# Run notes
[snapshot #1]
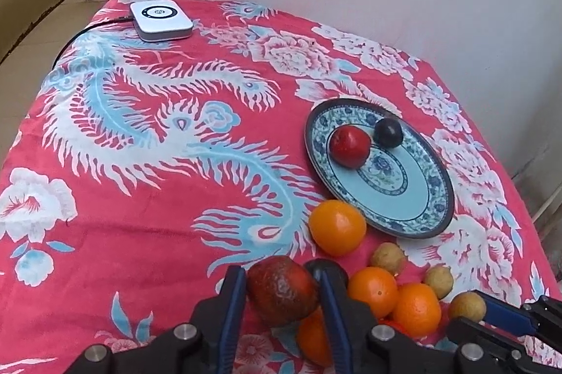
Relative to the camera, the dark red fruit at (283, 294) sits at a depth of 0.113 meters.
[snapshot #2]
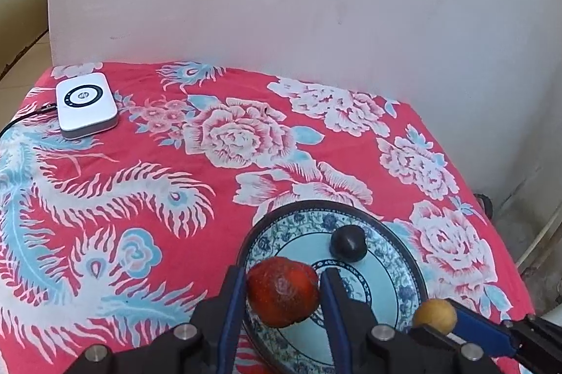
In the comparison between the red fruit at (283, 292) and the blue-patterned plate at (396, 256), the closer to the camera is the red fruit.
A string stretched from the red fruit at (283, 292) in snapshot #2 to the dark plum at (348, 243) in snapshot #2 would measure 0.107 meters.
